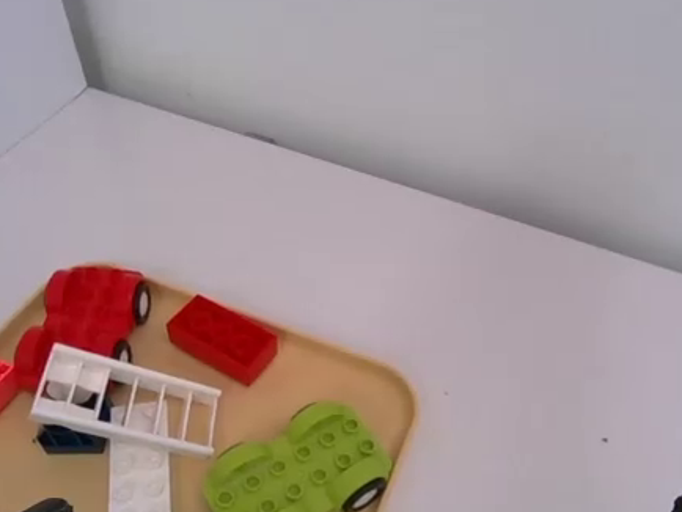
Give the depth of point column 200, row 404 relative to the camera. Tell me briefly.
Maybe 37.0cm.
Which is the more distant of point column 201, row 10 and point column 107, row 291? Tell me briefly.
point column 201, row 10
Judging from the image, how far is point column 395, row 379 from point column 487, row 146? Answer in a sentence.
My estimate is 22.4cm.
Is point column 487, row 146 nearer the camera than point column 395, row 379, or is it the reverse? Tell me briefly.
Looks like point column 395, row 379.
